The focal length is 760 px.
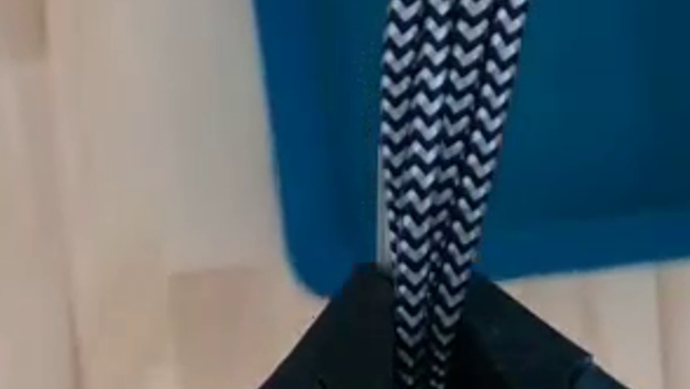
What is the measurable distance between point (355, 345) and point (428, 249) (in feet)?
0.061

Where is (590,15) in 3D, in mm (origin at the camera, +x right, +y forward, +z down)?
(104, 317, -76)

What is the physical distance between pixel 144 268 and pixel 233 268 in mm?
42

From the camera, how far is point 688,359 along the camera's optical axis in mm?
324

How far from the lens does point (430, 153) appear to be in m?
0.089

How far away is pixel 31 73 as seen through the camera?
0.348 meters

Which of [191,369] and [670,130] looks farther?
[191,369]

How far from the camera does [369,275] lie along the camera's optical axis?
0.326 ft

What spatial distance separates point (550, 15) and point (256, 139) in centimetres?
13.8

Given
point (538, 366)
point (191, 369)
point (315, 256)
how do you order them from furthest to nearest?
point (191, 369) → point (315, 256) → point (538, 366)

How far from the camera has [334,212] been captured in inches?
12.72

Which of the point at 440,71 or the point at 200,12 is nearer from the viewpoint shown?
the point at 440,71

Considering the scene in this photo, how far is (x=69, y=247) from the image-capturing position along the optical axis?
1.155ft

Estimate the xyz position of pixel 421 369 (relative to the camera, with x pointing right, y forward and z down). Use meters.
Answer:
(0.009, 0.095, 0.022)

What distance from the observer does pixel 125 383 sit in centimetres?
35.4

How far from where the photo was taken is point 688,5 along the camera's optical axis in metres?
0.311

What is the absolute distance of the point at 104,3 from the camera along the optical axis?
1.121ft

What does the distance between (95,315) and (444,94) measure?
0.302 m

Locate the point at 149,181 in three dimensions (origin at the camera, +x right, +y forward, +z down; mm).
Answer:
(-89, 345, -6)

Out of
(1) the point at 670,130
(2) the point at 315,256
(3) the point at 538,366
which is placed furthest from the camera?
(1) the point at 670,130

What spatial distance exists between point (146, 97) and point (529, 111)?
17.0 cm

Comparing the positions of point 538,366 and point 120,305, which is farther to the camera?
point 120,305
